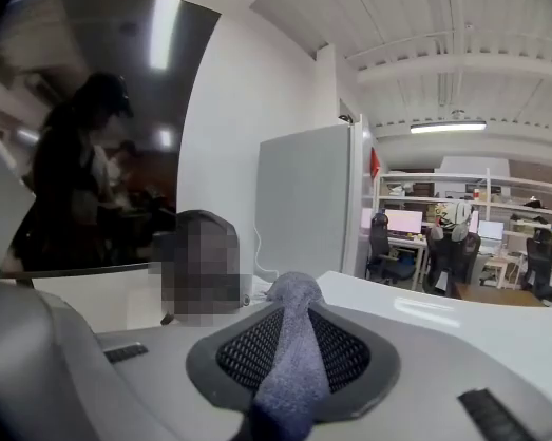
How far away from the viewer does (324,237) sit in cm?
63.7

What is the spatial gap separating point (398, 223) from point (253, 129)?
2475mm

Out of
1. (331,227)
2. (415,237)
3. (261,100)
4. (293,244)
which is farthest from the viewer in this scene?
(415,237)

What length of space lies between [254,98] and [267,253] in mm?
918

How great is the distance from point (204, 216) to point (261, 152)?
50.4 centimetres

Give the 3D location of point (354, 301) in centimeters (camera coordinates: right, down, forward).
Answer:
(10.4, 11.2, 18.8)

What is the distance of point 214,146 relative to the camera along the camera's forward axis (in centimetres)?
72.1

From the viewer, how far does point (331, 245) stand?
618 millimetres

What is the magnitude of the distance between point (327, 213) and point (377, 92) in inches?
93.22

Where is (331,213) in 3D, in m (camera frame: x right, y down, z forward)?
(0.223, -0.028, 0.611)

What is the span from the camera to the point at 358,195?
53.3 centimetres

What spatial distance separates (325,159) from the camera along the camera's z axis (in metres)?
0.61

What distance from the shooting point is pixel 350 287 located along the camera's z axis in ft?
0.73

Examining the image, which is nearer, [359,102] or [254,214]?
[254,214]

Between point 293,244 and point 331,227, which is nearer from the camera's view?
point 331,227

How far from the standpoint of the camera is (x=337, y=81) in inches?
42.84

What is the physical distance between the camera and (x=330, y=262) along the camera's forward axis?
0.62 m

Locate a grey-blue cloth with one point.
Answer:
(291, 364)
